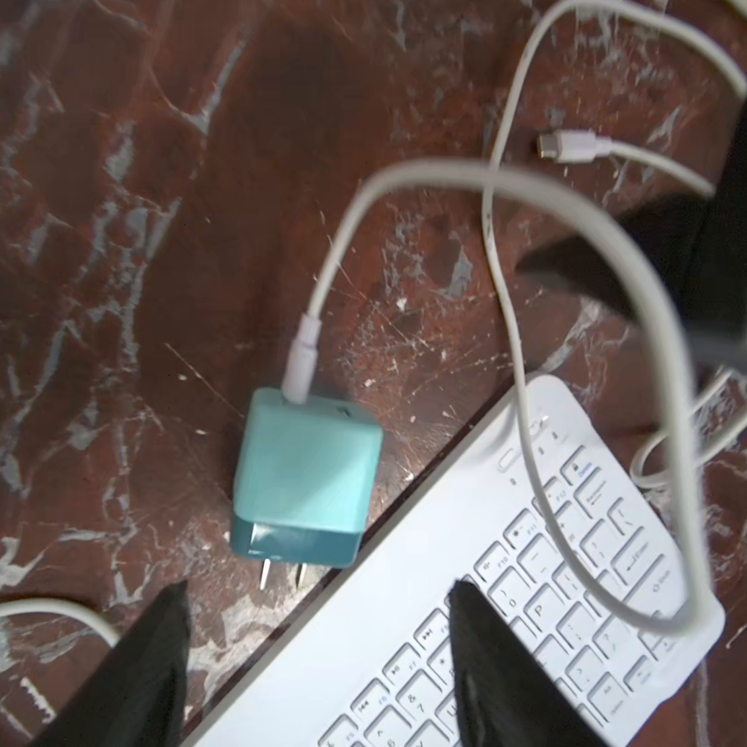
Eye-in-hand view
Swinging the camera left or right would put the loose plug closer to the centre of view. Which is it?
right
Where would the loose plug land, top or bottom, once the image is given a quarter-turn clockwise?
bottom
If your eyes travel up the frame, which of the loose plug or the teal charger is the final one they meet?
the loose plug
